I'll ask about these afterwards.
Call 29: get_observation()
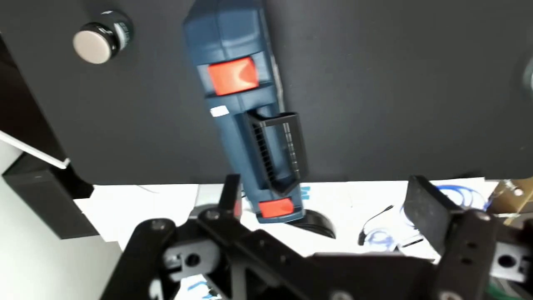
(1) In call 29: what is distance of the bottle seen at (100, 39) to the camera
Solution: Approx. 49.6 centimeters
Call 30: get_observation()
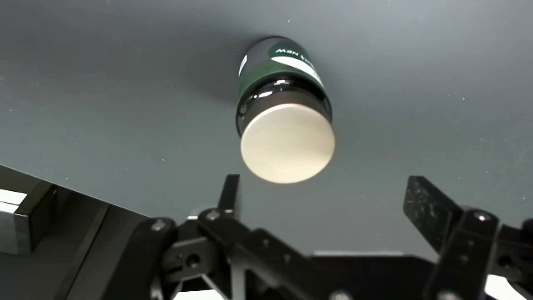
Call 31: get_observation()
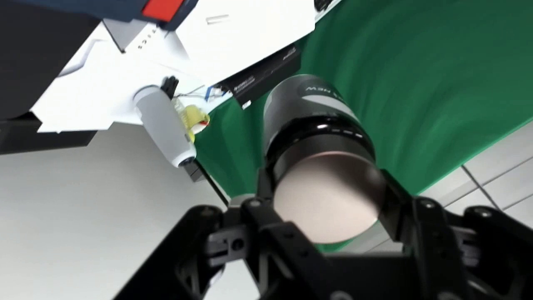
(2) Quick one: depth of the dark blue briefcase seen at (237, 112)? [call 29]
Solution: Approx. 39.2 centimeters
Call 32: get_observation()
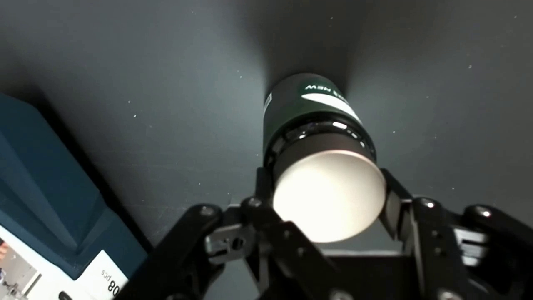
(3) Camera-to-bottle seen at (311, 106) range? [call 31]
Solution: Approx. 17.3 centimeters
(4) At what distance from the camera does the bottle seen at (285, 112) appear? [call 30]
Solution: Approx. 16.5 centimeters
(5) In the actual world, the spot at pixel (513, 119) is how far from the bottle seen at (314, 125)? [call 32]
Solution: Approx. 20.2 centimeters
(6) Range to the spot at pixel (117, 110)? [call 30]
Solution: Approx. 28.6 centimeters
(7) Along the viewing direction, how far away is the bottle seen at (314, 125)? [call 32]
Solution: Approx. 15.3 centimeters
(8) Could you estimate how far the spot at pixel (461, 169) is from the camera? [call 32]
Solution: Approx. 27.6 centimeters
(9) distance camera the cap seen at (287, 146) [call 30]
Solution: Approx. 17.5 centimeters
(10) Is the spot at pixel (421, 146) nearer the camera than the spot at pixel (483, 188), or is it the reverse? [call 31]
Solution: The spot at pixel (421, 146)
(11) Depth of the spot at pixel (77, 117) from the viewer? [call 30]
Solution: Approx. 28.9 centimeters
